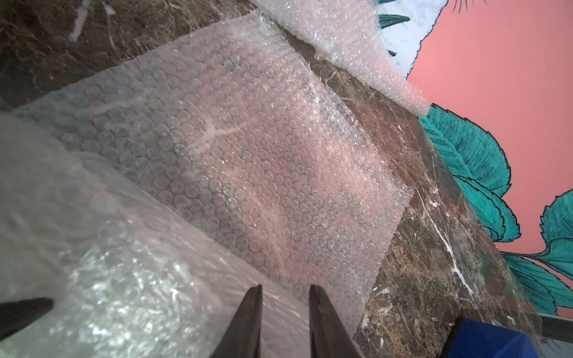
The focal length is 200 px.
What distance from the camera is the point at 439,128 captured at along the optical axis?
0.391m

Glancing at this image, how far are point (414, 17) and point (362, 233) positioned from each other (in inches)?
13.48

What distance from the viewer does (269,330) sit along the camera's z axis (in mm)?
166

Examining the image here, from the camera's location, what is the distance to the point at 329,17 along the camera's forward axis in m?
0.253

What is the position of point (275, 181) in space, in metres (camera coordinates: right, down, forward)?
(-0.008, -0.002, 0.200)

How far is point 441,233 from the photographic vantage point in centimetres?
32.6

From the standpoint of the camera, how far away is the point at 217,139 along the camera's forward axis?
0.599ft

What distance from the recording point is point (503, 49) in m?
0.291

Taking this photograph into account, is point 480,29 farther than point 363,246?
Yes

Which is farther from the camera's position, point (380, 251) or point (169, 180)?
point (380, 251)

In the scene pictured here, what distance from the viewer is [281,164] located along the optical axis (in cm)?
20.9

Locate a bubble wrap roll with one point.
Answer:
(124, 279)

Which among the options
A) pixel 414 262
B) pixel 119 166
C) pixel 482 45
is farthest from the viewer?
pixel 482 45

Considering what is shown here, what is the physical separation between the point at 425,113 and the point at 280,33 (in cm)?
31.3

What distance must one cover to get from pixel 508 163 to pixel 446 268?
0.708 feet

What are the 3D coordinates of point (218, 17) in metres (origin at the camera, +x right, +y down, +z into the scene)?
(-0.070, -0.168, 0.217)

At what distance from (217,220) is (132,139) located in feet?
0.280

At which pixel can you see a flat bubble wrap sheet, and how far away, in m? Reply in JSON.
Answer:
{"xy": [248, 154], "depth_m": 0.193}

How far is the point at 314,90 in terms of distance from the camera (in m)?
0.261
